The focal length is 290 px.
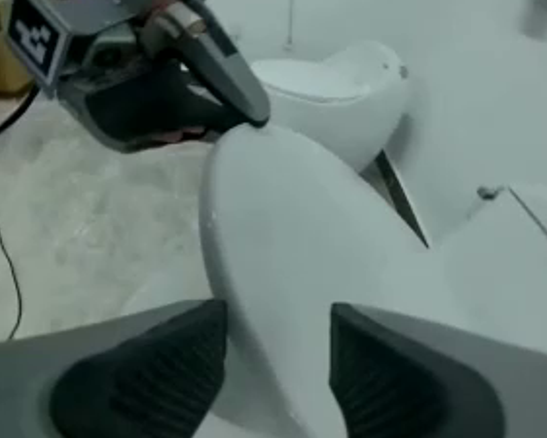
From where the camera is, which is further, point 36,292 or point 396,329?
point 36,292

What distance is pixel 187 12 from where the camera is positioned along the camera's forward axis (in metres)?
0.164

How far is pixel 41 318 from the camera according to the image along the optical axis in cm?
67.2

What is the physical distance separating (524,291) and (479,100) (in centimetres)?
77.4

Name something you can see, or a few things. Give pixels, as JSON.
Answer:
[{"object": "lid", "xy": [287, 228]}]

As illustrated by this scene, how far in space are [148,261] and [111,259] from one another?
4.46 inches

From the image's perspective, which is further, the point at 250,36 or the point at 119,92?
the point at 250,36

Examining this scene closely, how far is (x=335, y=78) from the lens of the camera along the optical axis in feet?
3.555

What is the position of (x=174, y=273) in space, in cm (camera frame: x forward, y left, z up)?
(38.8, 13.1, -7.5)

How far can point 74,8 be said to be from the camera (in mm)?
111

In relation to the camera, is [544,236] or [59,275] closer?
[544,236]

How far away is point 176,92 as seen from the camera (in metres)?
0.188

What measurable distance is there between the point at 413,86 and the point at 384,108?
0.394m

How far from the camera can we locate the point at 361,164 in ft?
4.119

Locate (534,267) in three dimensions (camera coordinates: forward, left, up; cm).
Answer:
(34.7, -37.3, -8.8)

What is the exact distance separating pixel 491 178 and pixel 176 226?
1.035 m

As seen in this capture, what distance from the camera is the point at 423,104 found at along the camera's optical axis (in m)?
1.166

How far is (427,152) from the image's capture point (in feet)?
3.688
